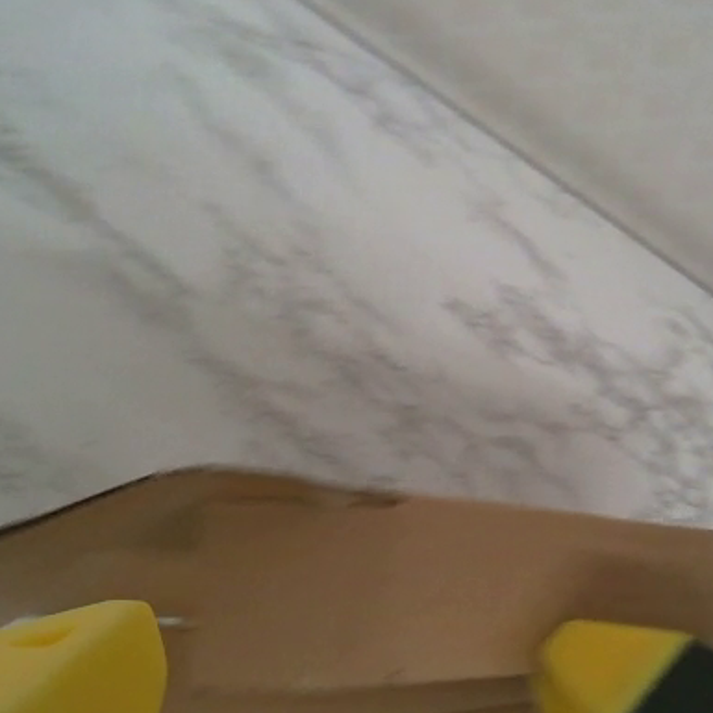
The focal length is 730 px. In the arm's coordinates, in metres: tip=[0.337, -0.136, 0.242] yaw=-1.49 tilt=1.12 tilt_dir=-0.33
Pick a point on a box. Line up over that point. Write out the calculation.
Box: at (354, 634)
Going straight down, the gripper lands at: (226, 684)
Error right in the picture ≈ 0.029 m
Error up in the picture ≈ 0.013 m
Picture right, in the arm's axes = (cos(yaw), sin(yaw)) = (cos(-1.49), sin(-1.49)) = (0.081, -0.997)
Picture up, in the arm's axes = (-sin(yaw), cos(yaw)) = (0.997, 0.081)
Move = error right * picture right + error up * picture up = 0.029 * (0.081, -0.997) + 0.013 * (0.997, 0.081) = (0.015, -0.028) m
Target = tip + move = (0.337, -0.136) + (0.015, -0.028) = (0.352, -0.164) m
Distance to move = sqrt(0.015^2 + (-0.028)^2) = 0.032 m
Already lined up (within 0.02 m)? 0.032 >= 0.02, so no
